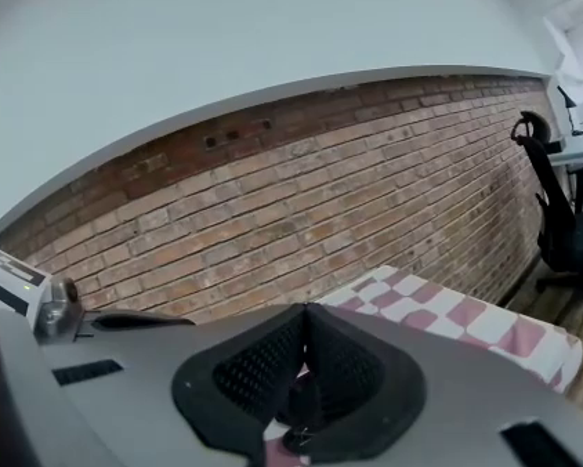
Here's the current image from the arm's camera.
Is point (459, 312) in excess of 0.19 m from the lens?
yep
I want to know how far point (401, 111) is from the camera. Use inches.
27.8 in
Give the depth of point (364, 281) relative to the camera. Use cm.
68.6 cm
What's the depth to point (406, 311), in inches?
18.0 in
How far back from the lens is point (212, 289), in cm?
66.8 cm
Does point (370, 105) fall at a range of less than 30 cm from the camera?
nope
